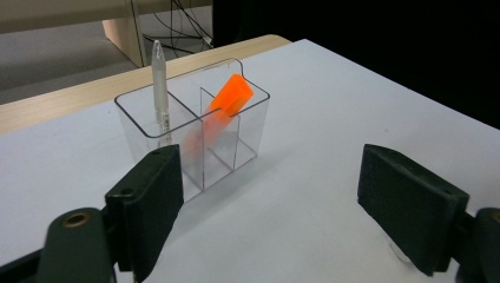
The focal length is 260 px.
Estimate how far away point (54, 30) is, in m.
1.981
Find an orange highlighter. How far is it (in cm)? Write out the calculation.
Location: (235, 94)
Edges: (188, 152), (246, 80)
Apparent size = √((246 − 188)² + (152 − 80)²) = 92 px
Physical size ≈ 7.7 cm
Depth = focal length × physical size ÷ apparent size = 260 × 7.7 ÷ 92 = 21.8 cm
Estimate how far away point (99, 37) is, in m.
1.977
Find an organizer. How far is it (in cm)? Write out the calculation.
Location: (210, 160)
Edges: (183, 74), (219, 179)
Apparent size = √((219 − 183)² + (179 − 74)²) = 111 px
Physical size ≈ 11.2 cm
Depth = focal length × physical size ÷ apparent size = 260 × 11.2 ÷ 111 = 26.2 cm
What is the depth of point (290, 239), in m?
0.242
